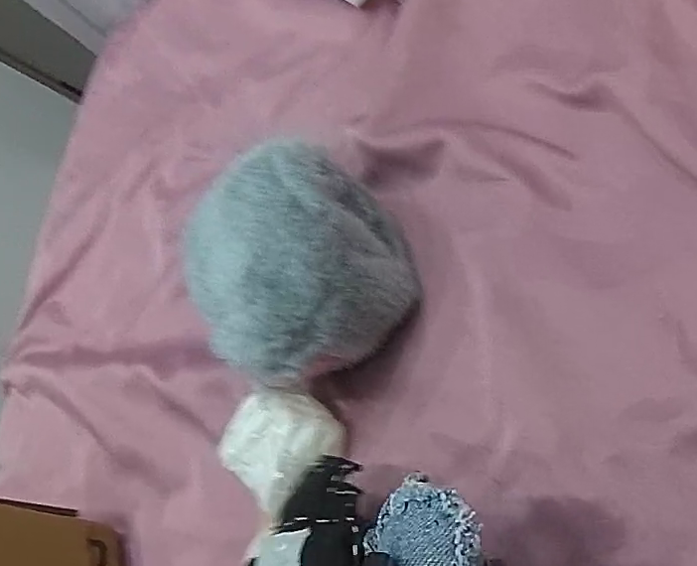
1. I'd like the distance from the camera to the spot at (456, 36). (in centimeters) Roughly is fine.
Approximately 30 cm.
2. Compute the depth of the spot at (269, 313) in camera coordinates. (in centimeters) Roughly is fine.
Close to 23 cm.
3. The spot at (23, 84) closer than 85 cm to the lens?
no
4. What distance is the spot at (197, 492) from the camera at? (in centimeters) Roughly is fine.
About 32 cm from the camera.
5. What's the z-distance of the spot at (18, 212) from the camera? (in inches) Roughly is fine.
I'd say 59 in.
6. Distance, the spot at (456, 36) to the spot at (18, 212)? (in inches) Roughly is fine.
That's roughly 56 in.
